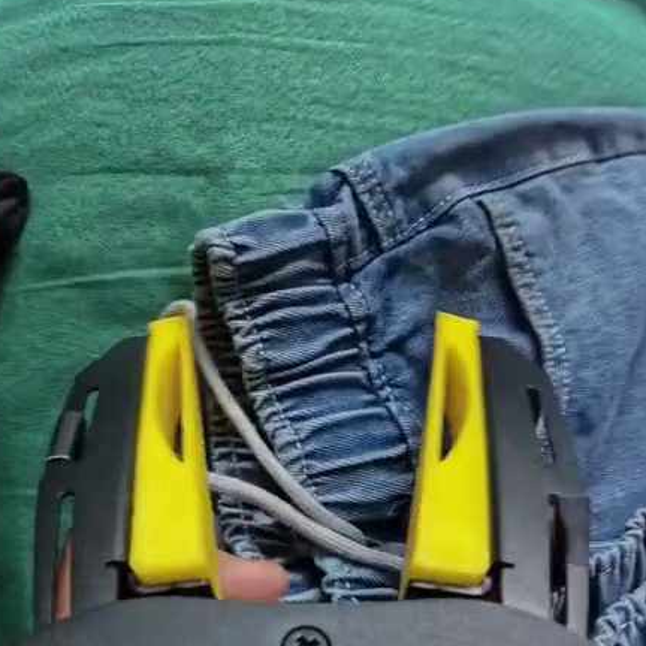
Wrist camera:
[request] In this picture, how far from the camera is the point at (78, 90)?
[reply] 25.5 cm
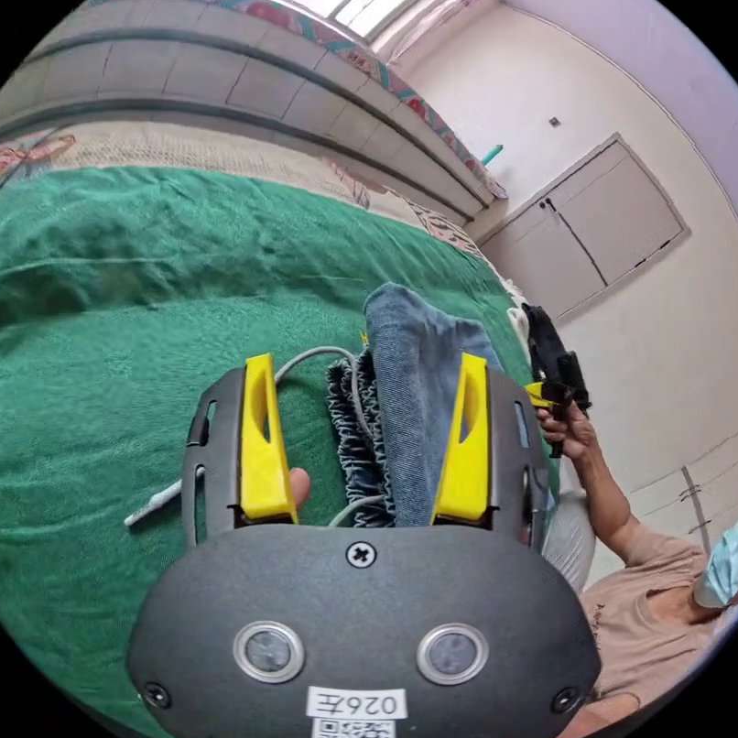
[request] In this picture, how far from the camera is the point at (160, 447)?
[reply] 17.1 cm
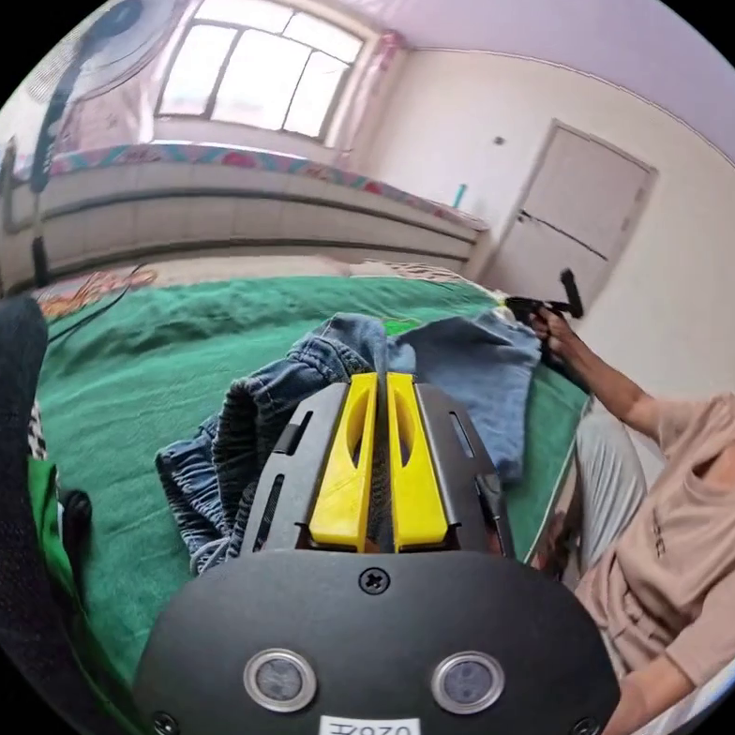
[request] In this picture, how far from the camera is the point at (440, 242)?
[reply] 289.6 cm
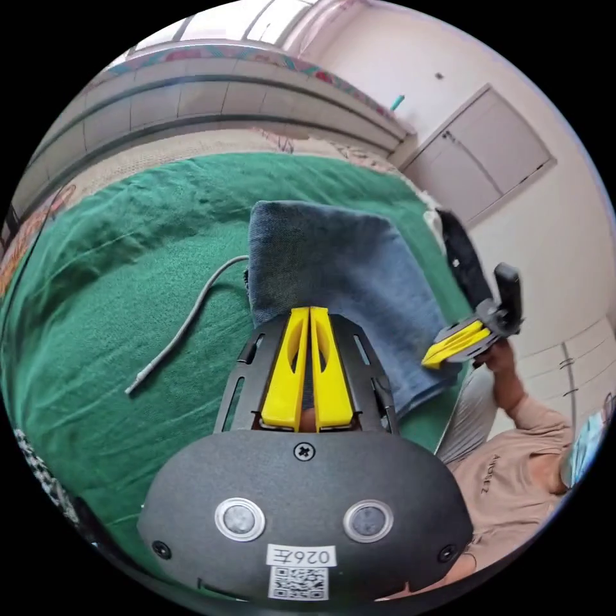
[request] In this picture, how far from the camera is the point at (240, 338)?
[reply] 25.1 cm
